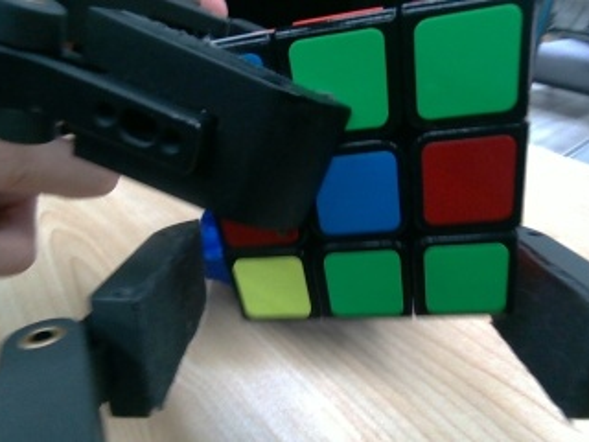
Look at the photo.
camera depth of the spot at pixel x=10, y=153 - 4 inches
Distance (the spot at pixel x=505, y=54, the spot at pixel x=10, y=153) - 4 inches
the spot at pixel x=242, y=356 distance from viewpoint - 8 inches
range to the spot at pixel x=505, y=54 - 3 inches
